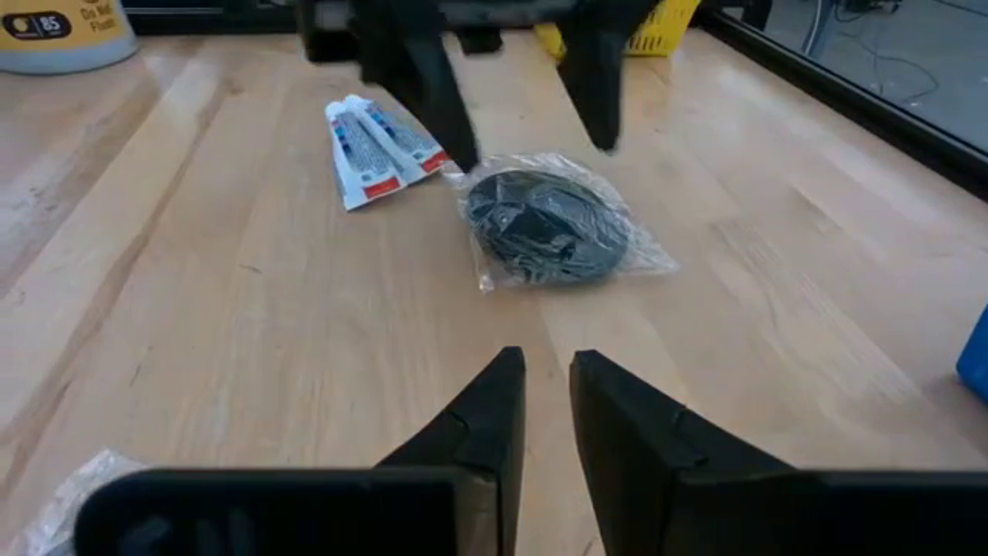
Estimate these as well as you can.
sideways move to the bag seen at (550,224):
right 0.7 inches
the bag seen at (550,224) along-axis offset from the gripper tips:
6.0 inches
